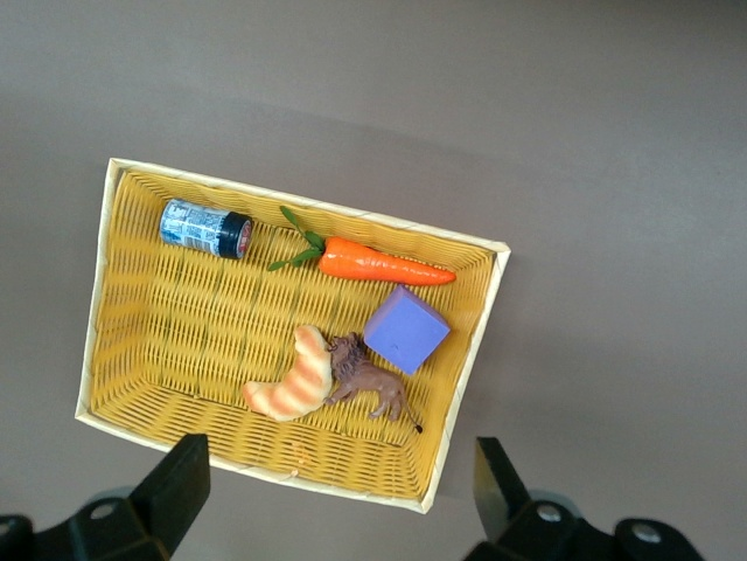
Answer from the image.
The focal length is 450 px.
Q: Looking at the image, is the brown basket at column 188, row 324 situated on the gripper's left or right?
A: Left for the brown basket at column 188, row 324.
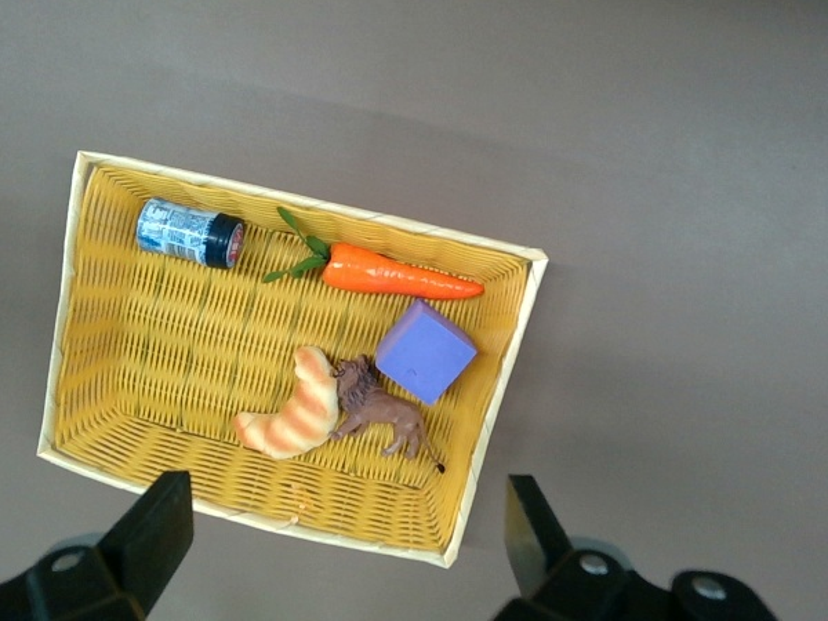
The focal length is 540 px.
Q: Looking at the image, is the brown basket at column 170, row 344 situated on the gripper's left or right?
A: Left for the brown basket at column 170, row 344.
